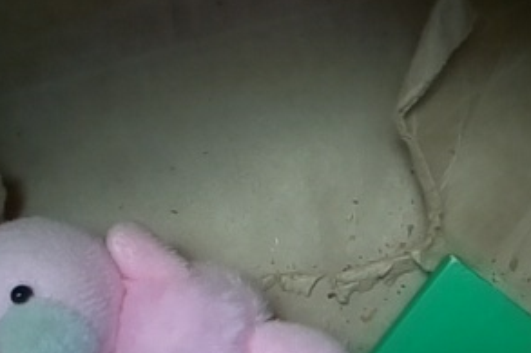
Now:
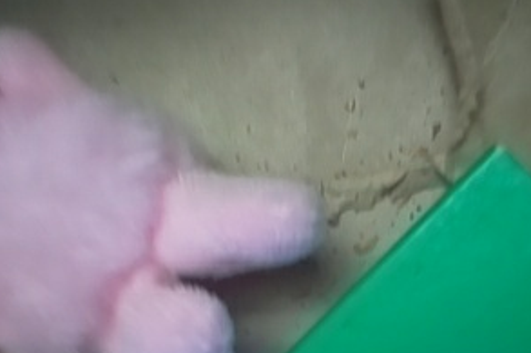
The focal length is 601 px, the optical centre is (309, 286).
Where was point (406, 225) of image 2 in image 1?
[396, 304]
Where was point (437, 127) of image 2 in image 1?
[411, 227]
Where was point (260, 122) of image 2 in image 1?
[286, 235]
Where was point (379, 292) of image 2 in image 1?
out of view
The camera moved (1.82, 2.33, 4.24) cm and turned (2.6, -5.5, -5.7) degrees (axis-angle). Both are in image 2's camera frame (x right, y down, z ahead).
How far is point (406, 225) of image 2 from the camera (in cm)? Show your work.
Same point in image 1: (396, 304)
Lens distortion: small
With the camera's turn undone = (396, 304) rotated by (-2.6, 5.5, 5.7) degrees = (452, 344)
Parallax in y = 344 - 225 = 119 px
Pixels from centre = 344 - 286 = 58 px
Depth = (focal length · move down - pixels from centre · move ahead) / parallax = (601 · 2.33 - 58 · 4.24) / 119 = (1400.33 - 245.92) / 119 = 1154.41 / 119 = 9.7 cm
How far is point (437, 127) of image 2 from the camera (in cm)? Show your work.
Same point in image 1: (411, 227)
Lens distortion: small
With the camera's turn undone = (411, 227) rotated by (-2.6, 5.5, 5.7) degrees = (475, 267)
Parallax in y = 267 - 127 = 140 px
Pixels from centre = 267 - 286 = -19 px
Depth = (focal length · move down - pixels from centre · move ahead) / parallax = (601 · 2.33 - (-19) · 4.24) / 140 = (1400.33 - (-80.56)) / 140 = 1480.89 / 140 = 10.6 cm
